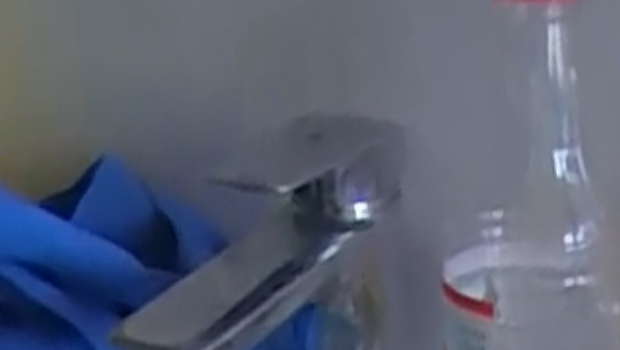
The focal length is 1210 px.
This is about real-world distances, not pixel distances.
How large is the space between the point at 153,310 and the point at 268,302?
42 mm

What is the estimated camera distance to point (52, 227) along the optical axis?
1.436 ft

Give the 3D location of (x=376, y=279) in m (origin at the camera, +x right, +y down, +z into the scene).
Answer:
(0.025, 0.040, 0.455)

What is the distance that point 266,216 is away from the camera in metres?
0.46

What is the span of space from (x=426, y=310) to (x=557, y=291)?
52 mm

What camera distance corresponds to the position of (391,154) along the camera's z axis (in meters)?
0.46

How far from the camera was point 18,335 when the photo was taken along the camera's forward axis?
47.3 cm

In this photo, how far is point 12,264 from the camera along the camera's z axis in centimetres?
45.0

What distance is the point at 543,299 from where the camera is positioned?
0.47 metres

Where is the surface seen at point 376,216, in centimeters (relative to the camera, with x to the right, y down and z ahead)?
(2.5, 1.6, 45.5)

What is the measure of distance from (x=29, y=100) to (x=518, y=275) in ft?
1.08

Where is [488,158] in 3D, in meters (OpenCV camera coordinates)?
(0.068, -0.006, 0.456)

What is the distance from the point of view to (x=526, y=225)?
455 millimetres

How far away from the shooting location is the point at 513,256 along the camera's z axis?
1.508 feet

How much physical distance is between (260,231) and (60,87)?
255mm

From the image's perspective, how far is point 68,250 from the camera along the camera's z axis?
447 millimetres
